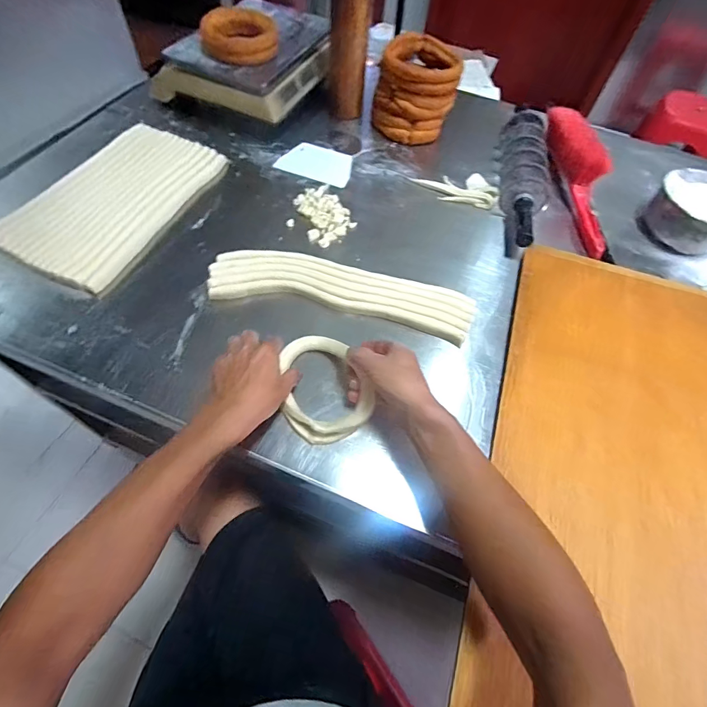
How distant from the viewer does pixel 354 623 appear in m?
0.599

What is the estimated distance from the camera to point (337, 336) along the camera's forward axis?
61.0 centimetres

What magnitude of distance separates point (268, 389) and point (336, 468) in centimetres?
13.4

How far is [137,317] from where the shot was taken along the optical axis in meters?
0.608

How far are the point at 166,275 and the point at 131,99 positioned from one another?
0.551 metres

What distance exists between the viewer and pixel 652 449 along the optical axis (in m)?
0.539

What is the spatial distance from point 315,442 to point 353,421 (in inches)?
2.22

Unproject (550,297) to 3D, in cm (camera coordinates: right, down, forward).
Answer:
(33.4, -9.4, 67.7)

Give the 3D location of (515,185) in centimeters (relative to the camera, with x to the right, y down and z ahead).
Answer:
(30.4, -31.5, 75.0)

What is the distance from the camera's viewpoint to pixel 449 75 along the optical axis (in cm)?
82.1

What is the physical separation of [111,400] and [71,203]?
411 millimetres

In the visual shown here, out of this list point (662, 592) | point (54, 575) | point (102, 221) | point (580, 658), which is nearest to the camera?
point (580, 658)

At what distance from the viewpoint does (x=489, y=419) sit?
21.79 inches

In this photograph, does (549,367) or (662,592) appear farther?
(549,367)

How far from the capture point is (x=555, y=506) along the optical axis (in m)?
0.488

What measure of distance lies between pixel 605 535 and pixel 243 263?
0.632m

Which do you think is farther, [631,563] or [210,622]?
[210,622]

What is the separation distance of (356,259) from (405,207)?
0.553 feet

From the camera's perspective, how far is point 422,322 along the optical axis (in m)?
0.626

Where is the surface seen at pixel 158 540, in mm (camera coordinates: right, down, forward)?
(-189, 182, 389)

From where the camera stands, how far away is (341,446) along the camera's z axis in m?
0.516

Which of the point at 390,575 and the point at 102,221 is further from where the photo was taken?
the point at 102,221

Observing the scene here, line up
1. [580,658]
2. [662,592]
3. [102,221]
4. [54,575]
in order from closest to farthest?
[580,658] → [54,575] → [662,592] → [102,221]
